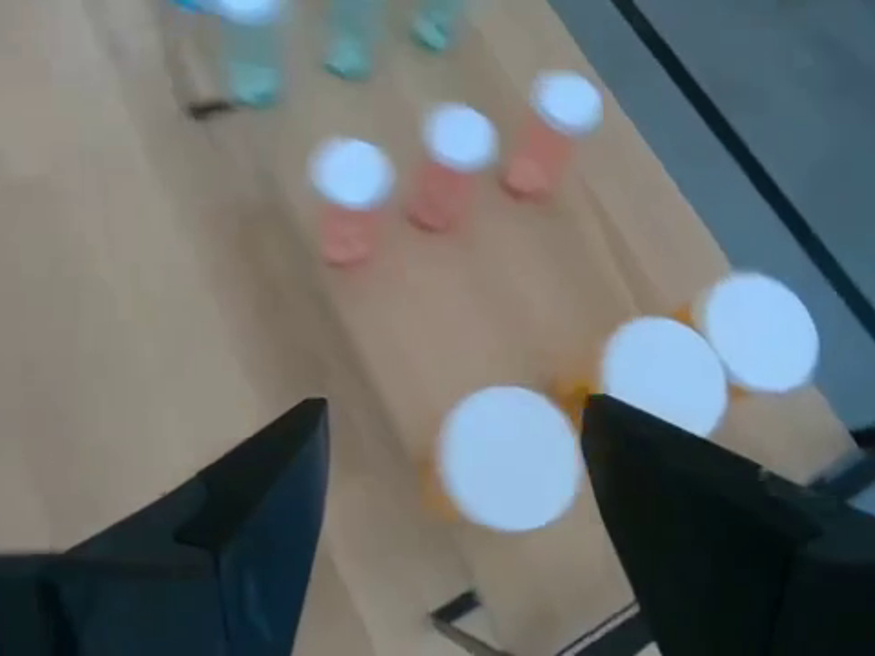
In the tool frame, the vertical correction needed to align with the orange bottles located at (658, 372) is 3.1 cm down.
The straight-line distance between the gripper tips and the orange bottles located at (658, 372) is 12.2 cm.
